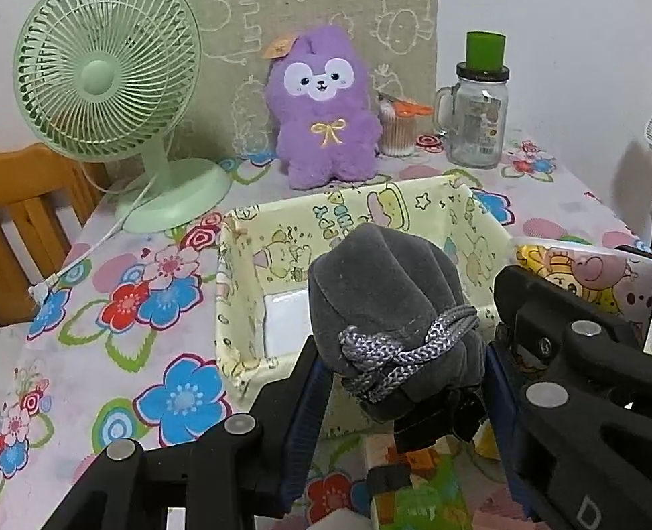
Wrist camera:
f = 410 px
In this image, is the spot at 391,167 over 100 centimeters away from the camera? no
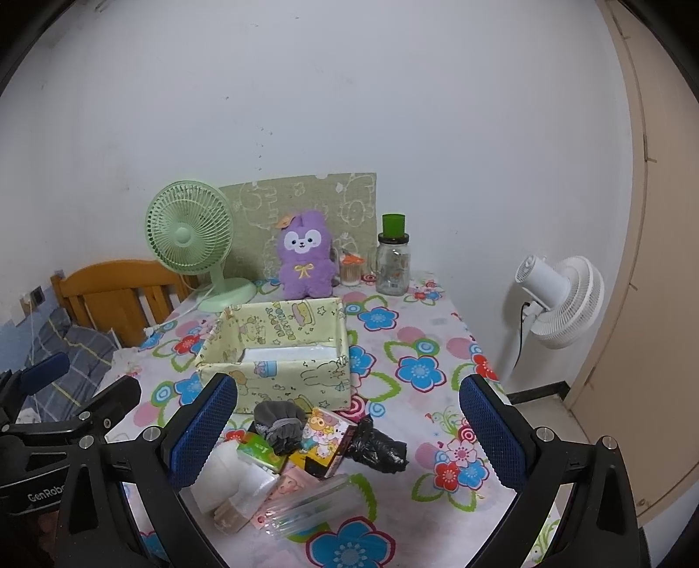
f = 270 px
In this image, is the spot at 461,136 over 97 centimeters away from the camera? no
